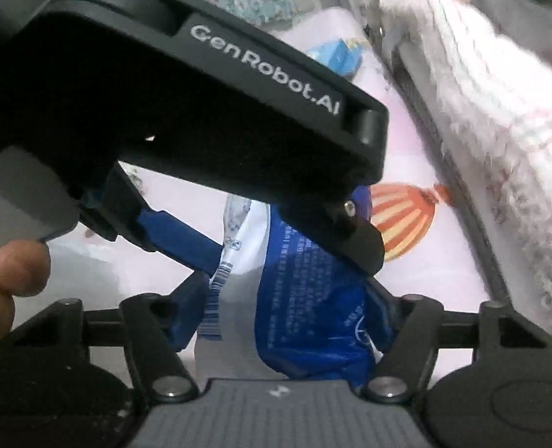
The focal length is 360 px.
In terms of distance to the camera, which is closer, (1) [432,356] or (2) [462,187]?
(1) [432,356]

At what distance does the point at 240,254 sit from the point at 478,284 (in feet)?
0.34

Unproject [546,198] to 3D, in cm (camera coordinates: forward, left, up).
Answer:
(14.2, -13.0, 0.9)

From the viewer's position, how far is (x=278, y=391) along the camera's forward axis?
2.31 inches

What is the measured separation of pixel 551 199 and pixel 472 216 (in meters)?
0.04

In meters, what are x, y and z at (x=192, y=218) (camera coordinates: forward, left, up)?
(0.269, 0.062, 0.004)

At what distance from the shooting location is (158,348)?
0.07m

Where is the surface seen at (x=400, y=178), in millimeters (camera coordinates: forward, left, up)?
(203, -71, 26)

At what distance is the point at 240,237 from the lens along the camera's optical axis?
0.14 metres

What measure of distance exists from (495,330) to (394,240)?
0.11 metres

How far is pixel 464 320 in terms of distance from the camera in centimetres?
8.1

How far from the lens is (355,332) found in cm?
11.2

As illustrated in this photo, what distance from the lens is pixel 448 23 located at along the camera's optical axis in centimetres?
22.9

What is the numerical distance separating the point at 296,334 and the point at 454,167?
142mm

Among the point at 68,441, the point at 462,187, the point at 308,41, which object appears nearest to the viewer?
the point at 68,441

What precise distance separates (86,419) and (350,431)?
4.0 centimetres

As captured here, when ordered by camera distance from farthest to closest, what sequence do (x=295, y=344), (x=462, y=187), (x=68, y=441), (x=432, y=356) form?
(x=462, y=187), (x=295, y=344), (x=432, y=356), (x=68, y=441)

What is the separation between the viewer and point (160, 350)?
7.0cm

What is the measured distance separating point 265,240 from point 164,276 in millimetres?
123

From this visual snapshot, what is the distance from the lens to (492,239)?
0.16 meters

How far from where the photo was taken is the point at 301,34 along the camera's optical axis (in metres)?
0.49

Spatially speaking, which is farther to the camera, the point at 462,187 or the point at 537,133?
the point at 462,187

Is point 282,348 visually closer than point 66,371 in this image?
No
